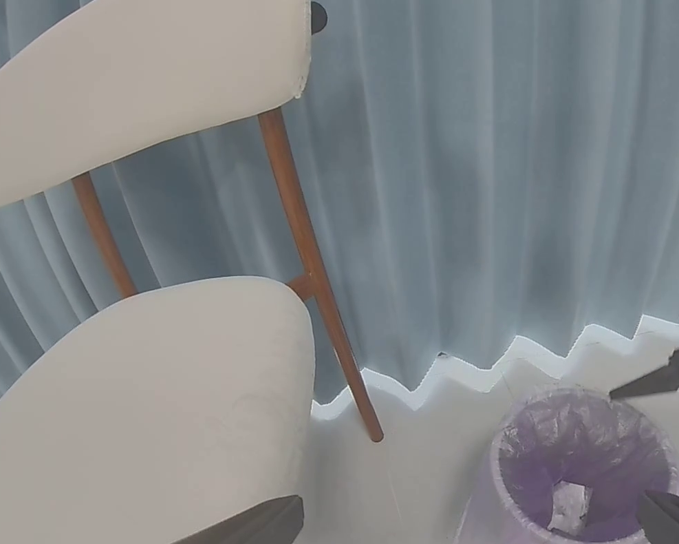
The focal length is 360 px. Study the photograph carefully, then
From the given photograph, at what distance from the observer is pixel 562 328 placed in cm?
68.0

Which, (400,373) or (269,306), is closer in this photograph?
(269,306)

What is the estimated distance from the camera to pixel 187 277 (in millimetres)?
670

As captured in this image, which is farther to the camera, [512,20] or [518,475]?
[512,20]

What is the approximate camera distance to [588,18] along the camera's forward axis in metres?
0.413

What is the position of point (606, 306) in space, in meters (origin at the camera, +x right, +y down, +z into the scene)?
(0.664, 0.071, 0.723)

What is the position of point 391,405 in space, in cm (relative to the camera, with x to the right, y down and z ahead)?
(11.0, 30.3, 77.7)

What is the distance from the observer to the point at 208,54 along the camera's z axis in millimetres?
332

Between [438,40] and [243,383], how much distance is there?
21.58 inches

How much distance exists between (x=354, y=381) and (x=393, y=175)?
35.5 cm

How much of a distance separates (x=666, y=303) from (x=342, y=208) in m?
0.873

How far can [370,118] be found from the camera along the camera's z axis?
0.510m

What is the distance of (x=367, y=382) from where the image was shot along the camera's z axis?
2.801 feet

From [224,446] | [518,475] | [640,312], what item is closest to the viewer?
[224,446]

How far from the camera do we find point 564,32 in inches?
18.17

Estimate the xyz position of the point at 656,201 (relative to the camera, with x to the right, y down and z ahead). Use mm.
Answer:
(627, -175, 534)

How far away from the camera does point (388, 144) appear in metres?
0.551

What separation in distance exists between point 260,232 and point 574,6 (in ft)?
2.090

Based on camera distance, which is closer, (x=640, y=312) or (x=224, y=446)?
(x=224, y=446)

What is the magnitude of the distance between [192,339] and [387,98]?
424 mm

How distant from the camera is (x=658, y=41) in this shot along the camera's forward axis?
427mm

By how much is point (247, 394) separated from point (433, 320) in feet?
1.960

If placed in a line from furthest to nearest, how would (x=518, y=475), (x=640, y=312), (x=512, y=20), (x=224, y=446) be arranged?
1. (x=640, y=312)
2. (x=512, y=20)
3. (x=518, y=475)
4. (x=224, y=446)
